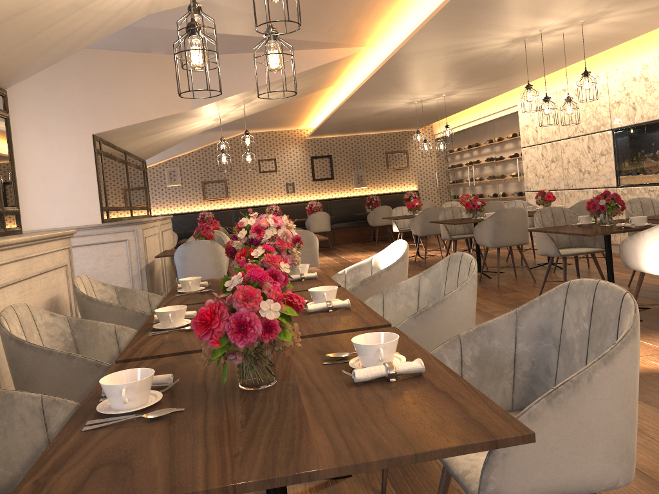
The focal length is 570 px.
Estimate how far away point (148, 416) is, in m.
1.264
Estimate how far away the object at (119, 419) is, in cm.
123.0
